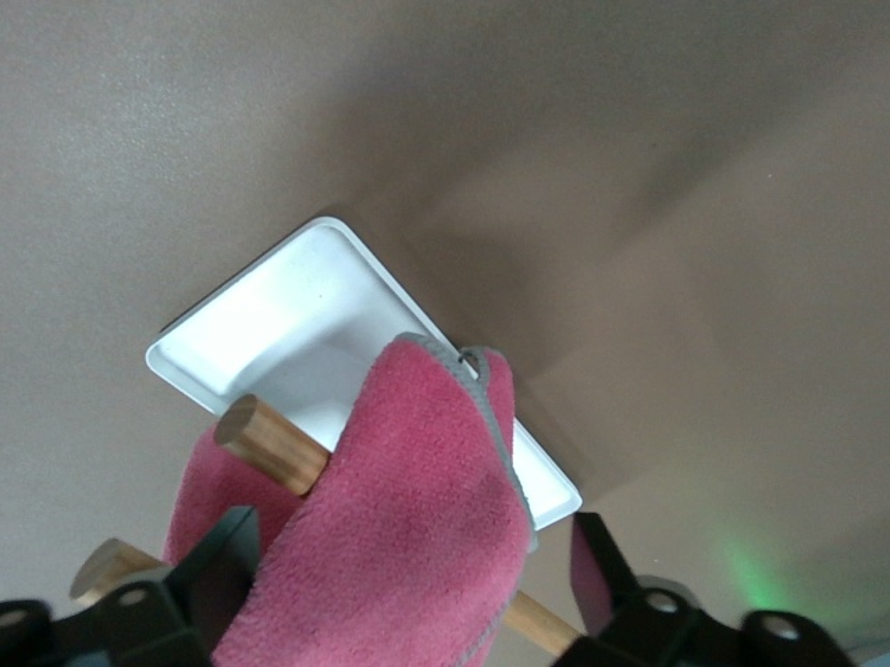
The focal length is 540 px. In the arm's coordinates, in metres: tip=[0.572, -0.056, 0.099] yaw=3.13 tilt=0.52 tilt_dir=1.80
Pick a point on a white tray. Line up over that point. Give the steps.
White tray: at (292, 334)
Where the gripper would land: (415, 543)
Offset right in the picture ~ -0.043 m
Offset up in the picture ~ 0.016 m
Picture right, in the arm's axes = (cos(yaw), sin(yaw)) = (cos(3.13), sin(3.13)) = (-1.000, 0.012)
Picture up, in the arm's axes = (-sin(yaw), cos(yaw)) = (-0.012, -1.000)
Move = offset right * picture right + offset up * picture up = -0.043 * (-1.000, 0.012) + 0.016 * (-0.012, -1.000) = (0.043, -0.017) m
Goal = tip + move = (0.572, -0.056) + (0.043, -0.017) = (0.615, -0.073) m
Length of the move = sqrt(0.043**2 + (-0.017)**2) = 0.046 m
Lined up to begin with (within 0.02 m)? 0.046 >= 0.02, so no
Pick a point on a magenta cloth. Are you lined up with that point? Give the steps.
Magenta cloth: at (391, 569)
Where the gripper would land: (415, 543)
Offset right in the picture ~ -0.007 m
Offset up in the picture ~ 0.006 m (measured parallel to the ground, though from here the point appears below the landing spot)
Picture right, in the arm's axes = (cos(yaw), sin(yaw)) = (cos(3.13), sin(3.13)) = (-1.000, 0.012)
Picture up, in the arm's axes = (-sin(yaw), cos(yaw)) = (-0.012, -1.000)
Move = offset right * picture right + offset up * picture up = -0.007 * (-1.000, 0.012) + 0.006 * (-0.012, -1.000) = (0.007, -0.006) m
Goal = tip + move = (0.572, -0.056) + (0.007, -0.006) = (0.579, -0.062) m
Length of the move = sqrt(0.007**2 + (-0.006)**2) = 0.009 m
Lined up (within 0.02 m)? 0.009 < 0.02, so yes
